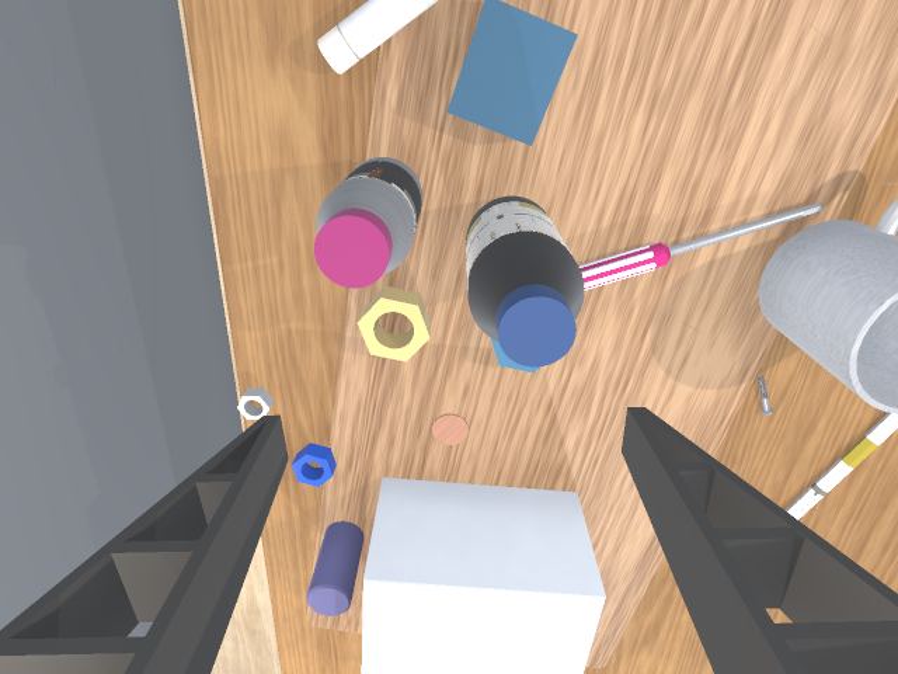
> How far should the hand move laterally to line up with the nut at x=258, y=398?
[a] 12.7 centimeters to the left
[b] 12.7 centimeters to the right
a
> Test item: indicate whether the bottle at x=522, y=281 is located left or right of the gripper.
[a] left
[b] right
b
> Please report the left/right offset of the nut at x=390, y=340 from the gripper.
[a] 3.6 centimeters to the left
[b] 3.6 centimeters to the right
a
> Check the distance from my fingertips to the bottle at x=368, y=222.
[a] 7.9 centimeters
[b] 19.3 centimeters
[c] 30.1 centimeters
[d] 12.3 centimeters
d
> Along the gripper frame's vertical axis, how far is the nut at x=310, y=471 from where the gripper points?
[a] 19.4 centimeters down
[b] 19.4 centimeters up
a
